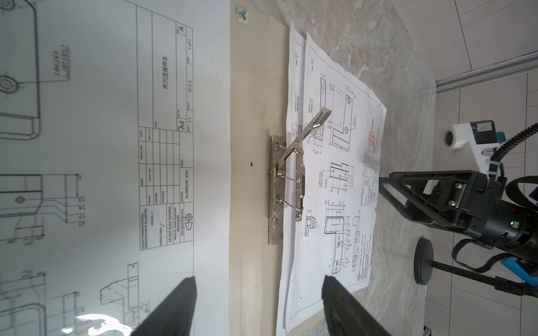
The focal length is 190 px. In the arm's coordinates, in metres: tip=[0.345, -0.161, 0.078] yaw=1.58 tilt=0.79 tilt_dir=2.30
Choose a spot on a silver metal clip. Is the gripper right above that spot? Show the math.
Silver metal clip: at (281, 152)
Going straight down, the gripper lands at: (206, 249)
Offset right in the picture ≈ 0.074 m
Offset up in the picture ≈ 0.077 m
Picture right, in the arm's axes = (cos(yaw), sin(yaw)) = (cos(1.58), sin(1.58)) = (-0.009, 1.000)
Picture up, in the arm's axes = (-sin(yaw), cos(yaw)) = (-1.000, -0.009)
Move = offset right × picture right + offset up × picture up = 0.074 × (-0.009, 1.000) + 0.077 × (-1.000, -0.009) = (-0.078, 0.073) m
Goal = tip + move = (0.345, -0.161) + (-0.078, 0.073) = (0.267, -0.088) m
Distance to move = √((-0.078)² + 0.073²) = 0.107 m
Lined up (within 0.02 m)? 0.107 ≥ 0.02, so no
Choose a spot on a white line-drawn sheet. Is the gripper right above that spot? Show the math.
White line-drawn sheet: at (115, 131)
Going straight down, the gripper lands at: (206, 249)
Offset right in the picture ≈ -0.057 m
Offset up in the picture ≈ 0.079 m
Picture right, in the arm's axes = (cos(yaw), sin(yaw)) = (cos(1.58), sin(1.58)) = (-0.009, 1.000)
Picture up, in the arm's axes = (-sin(yaw), cos(yaw)) = (-1.000, -0.009)
Move = offset right × picture right + offset up × picture up = -0.057 × (-0.009, 1.000) + 0.079 × (-1.000, -0.009) = (-0.078, -0.058) m
Goal = tip + move = (0.345, -0.161) + (-0.078, -0.058) = (0.267, -0.219) m
Distance to move = √((-0.078)² + (-0.058)²) = 0.097 m
Lined up (within 0.02 m)? 0.097 ≥ 0.02, so no
